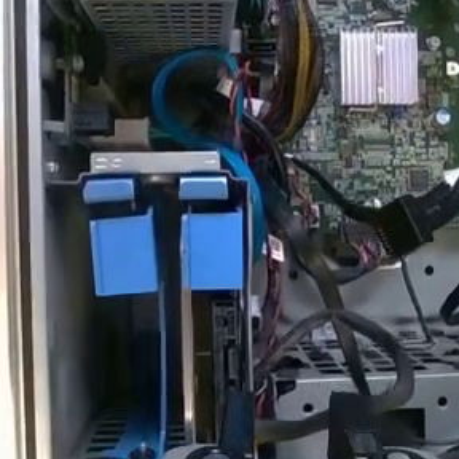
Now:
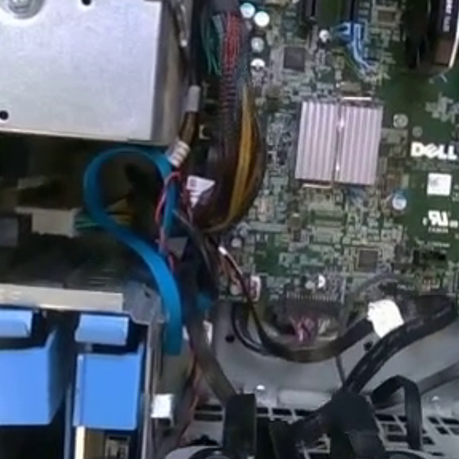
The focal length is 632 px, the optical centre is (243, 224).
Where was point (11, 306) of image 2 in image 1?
[113, 175]
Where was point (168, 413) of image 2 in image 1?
[257, 313]
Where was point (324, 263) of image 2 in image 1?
[377, 186]
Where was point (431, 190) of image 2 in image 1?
out of view
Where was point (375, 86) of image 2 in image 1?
[405, 14]
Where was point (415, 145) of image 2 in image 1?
[450, 65]
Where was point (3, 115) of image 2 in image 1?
out of view
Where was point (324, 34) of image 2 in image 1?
out of view
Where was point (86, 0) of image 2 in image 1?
out of view
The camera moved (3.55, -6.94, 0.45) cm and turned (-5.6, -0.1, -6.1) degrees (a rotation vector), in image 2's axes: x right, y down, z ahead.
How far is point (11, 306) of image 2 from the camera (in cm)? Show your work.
Same point in image 1: (113, 175)
Lens distortion: small
Corrected for the turn = (113, 175) rotated by (5.6, 0.1, 6.1) degrees = (122, 99)
Shift in y = 99 − 306 = -207 px
Pixels from centre = 99 − 224 = -125 px
Depth = (focal length × move down − pixels from centre × move ahead) ÷ shift = (632 × (-6.94) − (-125) × 0.45) ÷ (-207) = (-4386.08 − (-56.25)) ÷ (-207) = -4329.83 ÷ (-207) = 20.9 cm
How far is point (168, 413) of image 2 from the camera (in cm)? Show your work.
Same point in image 1: (257, 313)
Lens distortion: small
Corrected for the turn = (257, 313) rotated by (5.6, 0.1, 6.1) degrees = (252, 252)
Shift in y = 252 − 413 = -161 px
Pixels from centre = 252 − 224 = 28 px
Depth = (focal length × move down − pixels from centre × move ahead) ÷ shift = (632 × (-6.94) − 28 × 0.45) ÷ (-161) = (-4386.08 − 12.6) ÷ (-161) = -4398.68 ÷ (-161) = 27.3 cm
